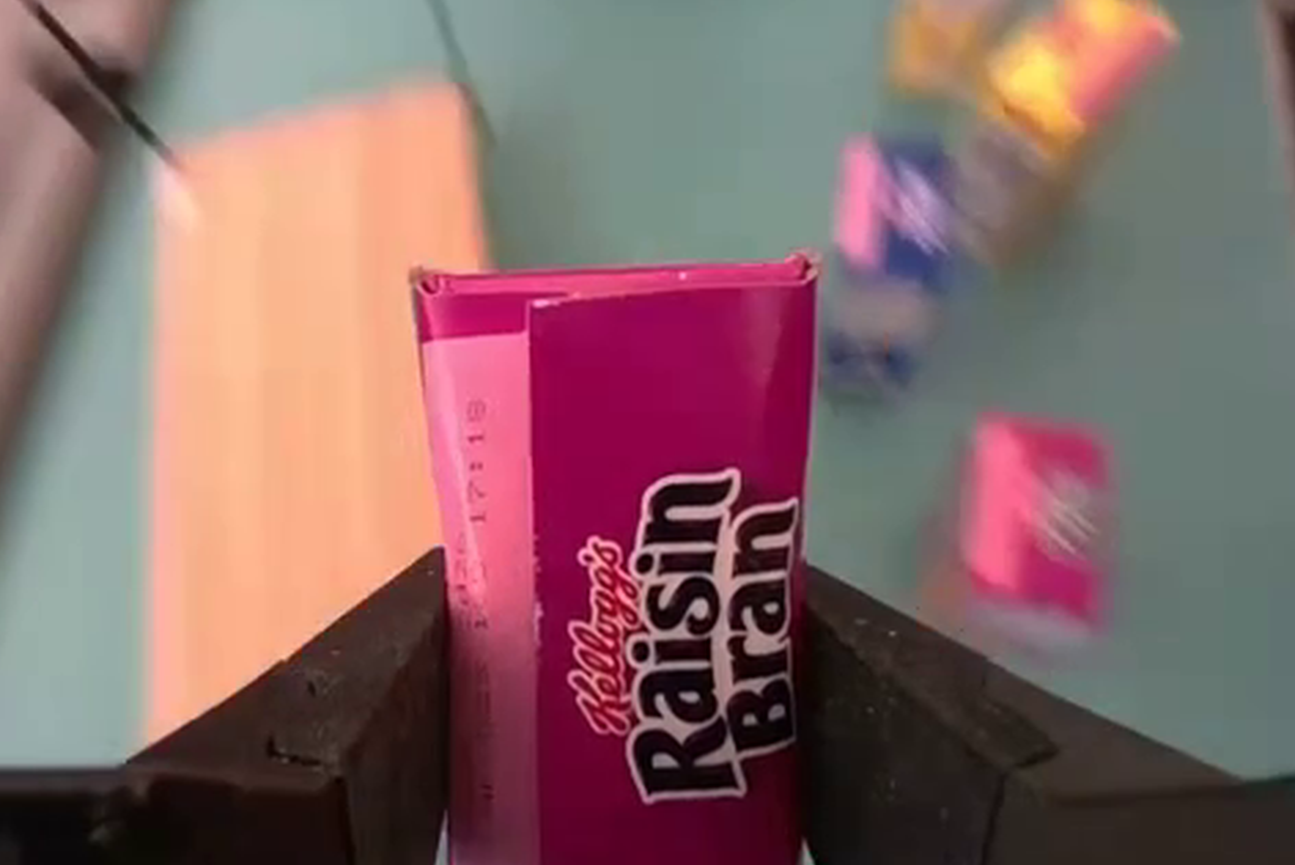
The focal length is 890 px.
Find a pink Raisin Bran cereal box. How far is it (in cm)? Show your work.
Position in the image: (615, 380)
Endpoints: (448, 586), (799, 586)
Size in the image = 799 − 448 = 351 px
Actual size ≈ 3.3 cm
Distance = focal length × actual size ÷ size in the image = 890 × 3.3 ÷ 351 = 8.4 cm
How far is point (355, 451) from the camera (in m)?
0.473
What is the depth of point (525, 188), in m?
0.565
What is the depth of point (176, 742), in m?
0.062
